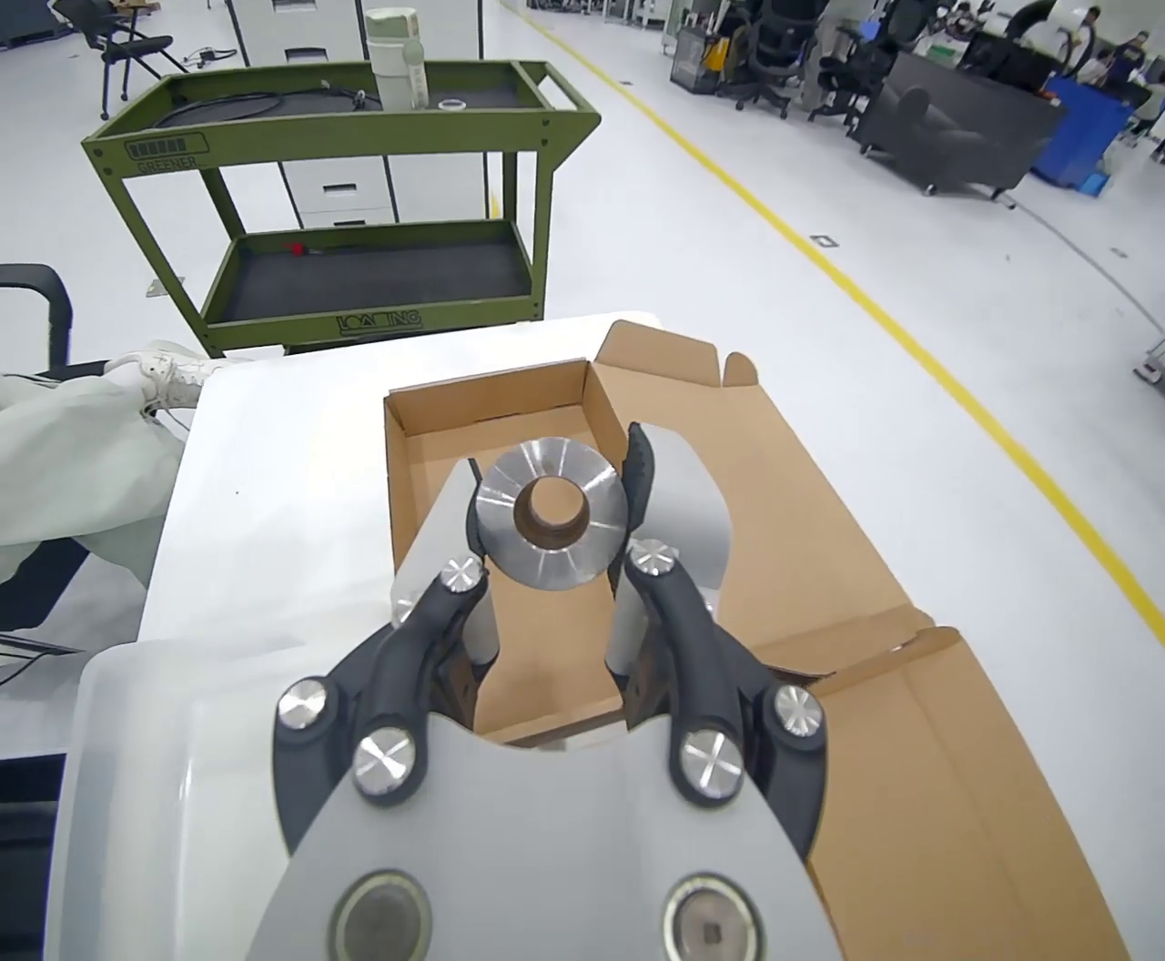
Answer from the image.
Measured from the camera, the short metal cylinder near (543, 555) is 10.9 centimeters away.
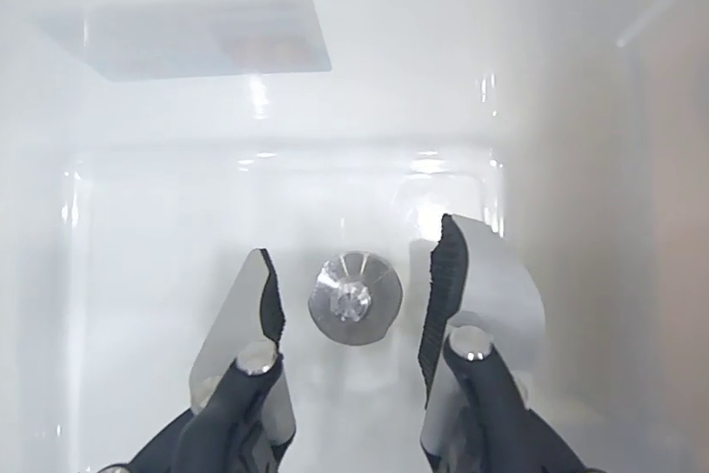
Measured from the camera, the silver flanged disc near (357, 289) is 10.6 centimeters away.
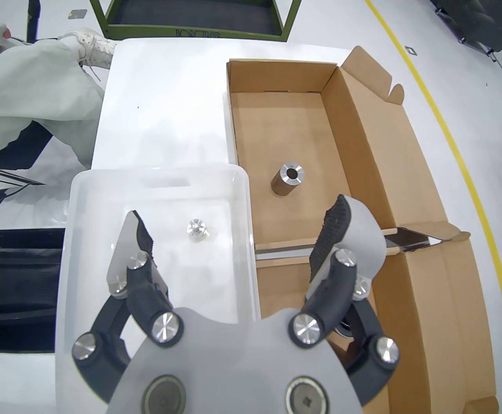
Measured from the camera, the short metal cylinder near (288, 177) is 29.5 centimeters away.
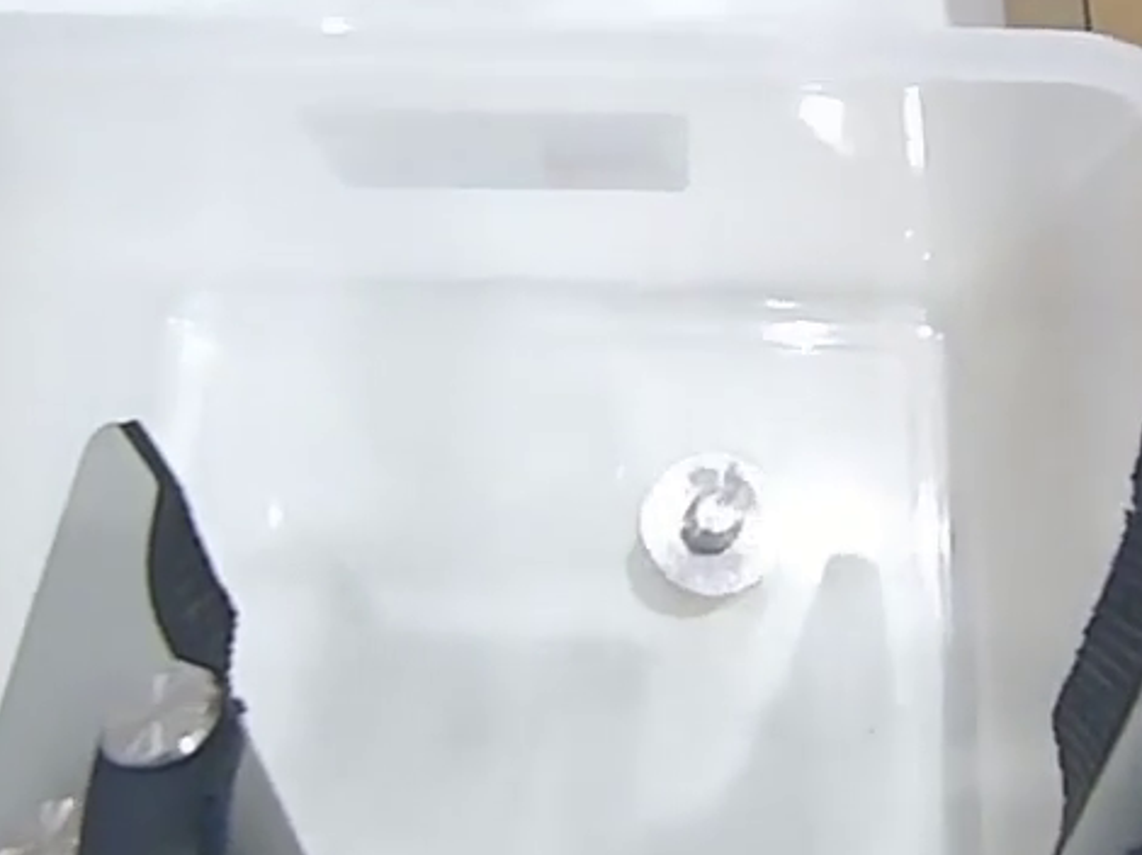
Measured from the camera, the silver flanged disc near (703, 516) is 19.4 centimeters away.
